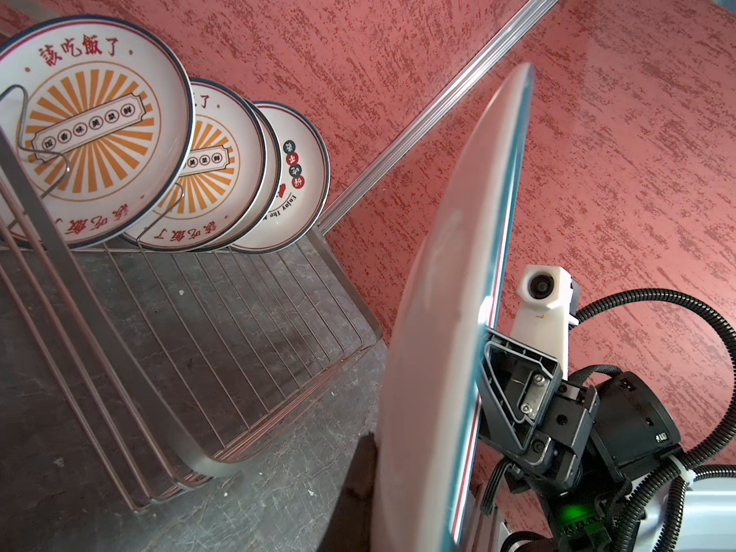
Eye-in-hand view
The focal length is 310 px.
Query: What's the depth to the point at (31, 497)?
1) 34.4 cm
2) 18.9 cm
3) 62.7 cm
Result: 2
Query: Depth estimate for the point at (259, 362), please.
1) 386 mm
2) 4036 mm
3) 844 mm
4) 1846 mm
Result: 1
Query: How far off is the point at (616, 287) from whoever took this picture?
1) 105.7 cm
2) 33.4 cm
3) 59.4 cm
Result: 3
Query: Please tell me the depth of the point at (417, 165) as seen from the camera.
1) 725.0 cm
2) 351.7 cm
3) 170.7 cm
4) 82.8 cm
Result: 4
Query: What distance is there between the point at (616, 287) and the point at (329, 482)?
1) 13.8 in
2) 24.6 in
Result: 2
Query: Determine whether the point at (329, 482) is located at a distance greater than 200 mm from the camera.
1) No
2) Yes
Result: 2
